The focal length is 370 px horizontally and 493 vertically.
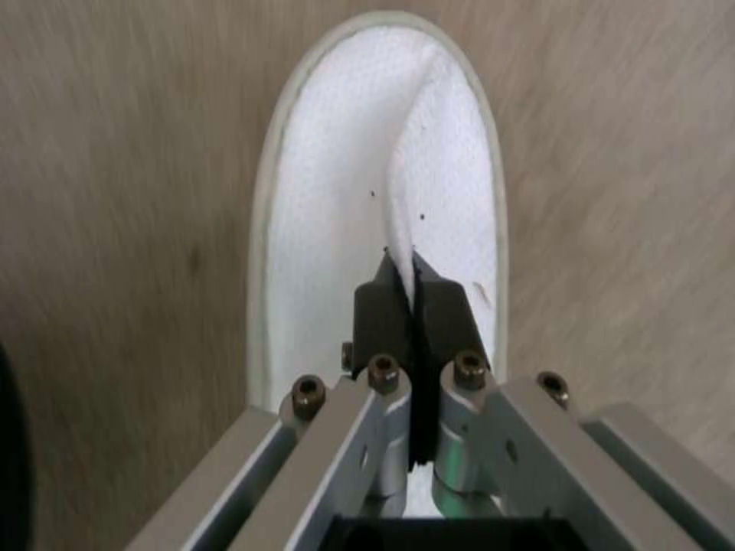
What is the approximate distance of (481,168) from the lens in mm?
191

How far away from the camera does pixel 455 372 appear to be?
93 mm

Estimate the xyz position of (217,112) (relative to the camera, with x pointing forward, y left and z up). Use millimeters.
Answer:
(225, 93, 75)

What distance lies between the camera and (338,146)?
0.18 m

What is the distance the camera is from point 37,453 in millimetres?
229

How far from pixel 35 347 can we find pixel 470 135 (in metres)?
0.27

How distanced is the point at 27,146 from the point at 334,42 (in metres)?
0.19

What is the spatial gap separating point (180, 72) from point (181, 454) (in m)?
0.18

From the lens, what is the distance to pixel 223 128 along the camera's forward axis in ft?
0.74

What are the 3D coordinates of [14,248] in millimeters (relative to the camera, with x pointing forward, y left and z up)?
(224, 216, 13)

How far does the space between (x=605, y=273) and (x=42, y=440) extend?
0.36 metres

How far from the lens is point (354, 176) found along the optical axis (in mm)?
184

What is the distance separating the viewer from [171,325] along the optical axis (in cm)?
22.9

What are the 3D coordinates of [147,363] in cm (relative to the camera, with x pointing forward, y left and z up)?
(22.9, 13.8, -4.1)

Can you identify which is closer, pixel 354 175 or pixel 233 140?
pixel 354 175

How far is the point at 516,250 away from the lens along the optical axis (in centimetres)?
23.2

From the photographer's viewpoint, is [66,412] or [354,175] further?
[66,412]

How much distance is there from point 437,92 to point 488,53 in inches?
2.77

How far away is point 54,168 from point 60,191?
0.01 m

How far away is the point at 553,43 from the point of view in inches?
9.00

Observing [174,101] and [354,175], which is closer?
[354,175]
